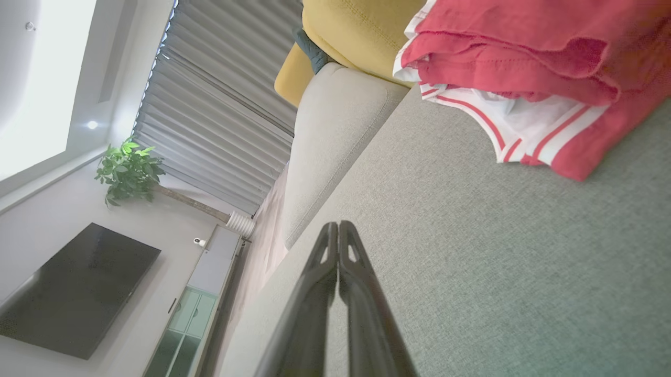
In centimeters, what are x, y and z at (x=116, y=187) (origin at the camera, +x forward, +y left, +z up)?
(305.7, 265.6, 26.5)

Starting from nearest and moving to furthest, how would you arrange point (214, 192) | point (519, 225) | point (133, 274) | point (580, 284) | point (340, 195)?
point (580, 284), point (519, 225), point (340, 195), point (133, 274), point (214, 192)

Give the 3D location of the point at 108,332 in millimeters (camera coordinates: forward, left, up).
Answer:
(2085, 1906, -1037)

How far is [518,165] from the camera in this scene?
175mm

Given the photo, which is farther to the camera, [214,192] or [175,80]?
[214,192]

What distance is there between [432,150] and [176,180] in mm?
4493

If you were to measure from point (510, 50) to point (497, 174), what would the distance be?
3.21 inches

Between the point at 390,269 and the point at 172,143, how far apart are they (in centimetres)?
443.1

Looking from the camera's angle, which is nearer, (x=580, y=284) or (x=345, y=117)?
(x=580, y=284)

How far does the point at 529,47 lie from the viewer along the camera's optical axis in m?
0.13

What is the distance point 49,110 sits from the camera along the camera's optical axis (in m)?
2.43

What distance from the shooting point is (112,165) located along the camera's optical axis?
10.020 feet

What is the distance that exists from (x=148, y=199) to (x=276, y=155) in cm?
182.3

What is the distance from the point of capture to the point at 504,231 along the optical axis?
16.6 centimetres

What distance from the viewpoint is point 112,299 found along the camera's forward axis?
7.247 ft

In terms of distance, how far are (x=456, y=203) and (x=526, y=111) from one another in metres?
0.08

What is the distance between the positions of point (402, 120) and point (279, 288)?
0.35m

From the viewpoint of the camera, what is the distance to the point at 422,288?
0.20 metres

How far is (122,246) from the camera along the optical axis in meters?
2.61

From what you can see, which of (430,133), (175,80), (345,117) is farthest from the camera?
(175,80)

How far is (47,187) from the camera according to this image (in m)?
2.73

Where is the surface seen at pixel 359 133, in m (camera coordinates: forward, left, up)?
(0.634, -0.058, 0.188)

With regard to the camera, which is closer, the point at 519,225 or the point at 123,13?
the point at 519,225
